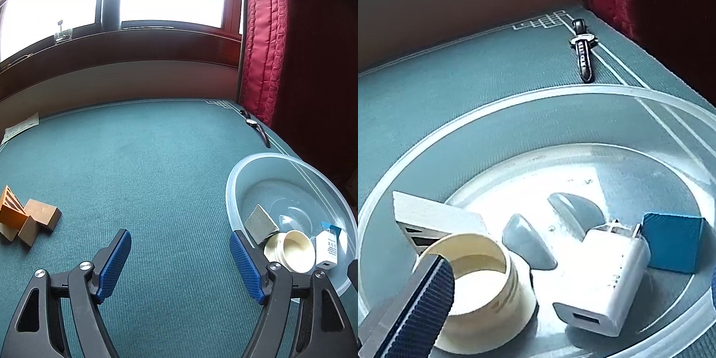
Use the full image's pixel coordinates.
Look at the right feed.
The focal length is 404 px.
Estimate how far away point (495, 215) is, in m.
0.252
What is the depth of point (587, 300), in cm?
16.2
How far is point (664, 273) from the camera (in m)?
0.194
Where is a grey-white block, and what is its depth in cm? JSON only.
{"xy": [426, 213], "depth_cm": 21.5}
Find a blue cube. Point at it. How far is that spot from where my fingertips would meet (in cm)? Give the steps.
Where the fingertips would meet: pixel (588, 261), depth: about 12.9 cm
Blue cube: pixel (673, 241), depth: about 19.5 cm
Forward = object depth - fingertip depth = 19.5 - 12.9 = 6.6 cm
Right of the fingertips: about 4.3 cm
Down from the fingertips: about 0.9 cm
Straight-line distance = sqrt(forward^2 + right^2 + down^2) = sqrt(6.6^2 + 4.3^2 + 0.9^2) = 7.9 cm
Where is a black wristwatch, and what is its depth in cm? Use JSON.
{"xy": [583, 55], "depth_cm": 41.1}
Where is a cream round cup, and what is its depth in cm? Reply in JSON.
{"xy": [485, 294], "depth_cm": 18.5}
